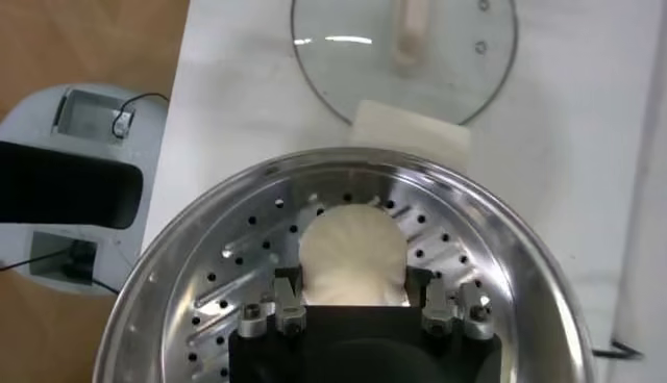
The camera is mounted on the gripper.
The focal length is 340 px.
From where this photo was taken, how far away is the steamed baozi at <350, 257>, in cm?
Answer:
22.7 centimetres
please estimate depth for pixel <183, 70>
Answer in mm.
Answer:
417 millimetres
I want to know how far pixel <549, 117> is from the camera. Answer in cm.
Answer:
42.8 centimetres
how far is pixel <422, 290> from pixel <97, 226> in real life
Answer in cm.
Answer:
94.9 centimetres
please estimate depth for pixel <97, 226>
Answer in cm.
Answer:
87.2 centimetres
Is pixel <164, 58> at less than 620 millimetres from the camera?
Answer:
nope
